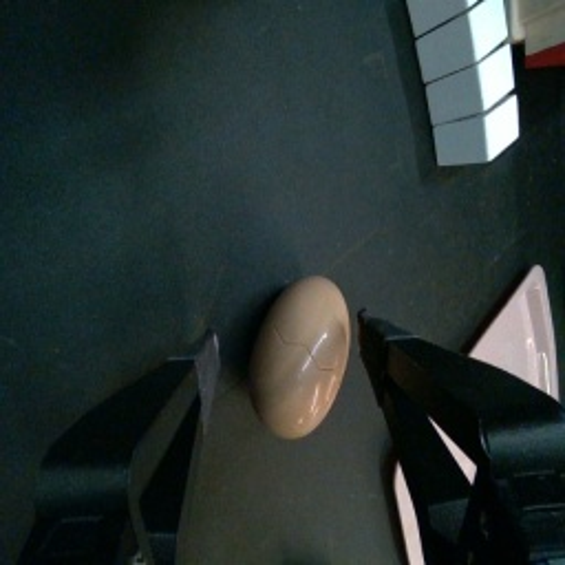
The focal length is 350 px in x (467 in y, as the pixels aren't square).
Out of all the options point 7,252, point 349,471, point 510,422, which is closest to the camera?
point 510,422

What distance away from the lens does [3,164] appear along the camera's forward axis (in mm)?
123

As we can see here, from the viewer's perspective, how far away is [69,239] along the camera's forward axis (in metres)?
0.14

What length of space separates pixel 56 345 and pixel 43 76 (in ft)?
0.25

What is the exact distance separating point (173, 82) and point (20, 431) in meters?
0.12

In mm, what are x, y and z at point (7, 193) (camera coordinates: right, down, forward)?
(-100, -25, 124)

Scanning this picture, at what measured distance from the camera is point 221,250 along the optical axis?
164mm

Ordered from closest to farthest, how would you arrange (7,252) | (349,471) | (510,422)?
(510,422)
(7,252)
(349,471)

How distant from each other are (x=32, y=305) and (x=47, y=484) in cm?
8.2

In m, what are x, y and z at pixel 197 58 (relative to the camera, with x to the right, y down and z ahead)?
(-0.038, -0.075, 0.151)

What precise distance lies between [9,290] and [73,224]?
0.093ft

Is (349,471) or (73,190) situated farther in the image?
(349,471)

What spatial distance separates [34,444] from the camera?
13.5 cm

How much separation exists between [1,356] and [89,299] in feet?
0.11

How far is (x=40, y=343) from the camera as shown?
0.436 ft

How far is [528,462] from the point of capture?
0.235 feet

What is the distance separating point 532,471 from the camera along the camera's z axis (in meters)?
0.07

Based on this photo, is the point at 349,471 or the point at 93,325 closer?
the point at 93,325

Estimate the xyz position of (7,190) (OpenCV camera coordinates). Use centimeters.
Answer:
(-10.0, -2.6, 12.4)

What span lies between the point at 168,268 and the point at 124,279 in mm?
18

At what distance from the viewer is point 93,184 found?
0.449 ft

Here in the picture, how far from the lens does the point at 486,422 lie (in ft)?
0.24

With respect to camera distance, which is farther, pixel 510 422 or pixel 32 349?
pixel 32 349
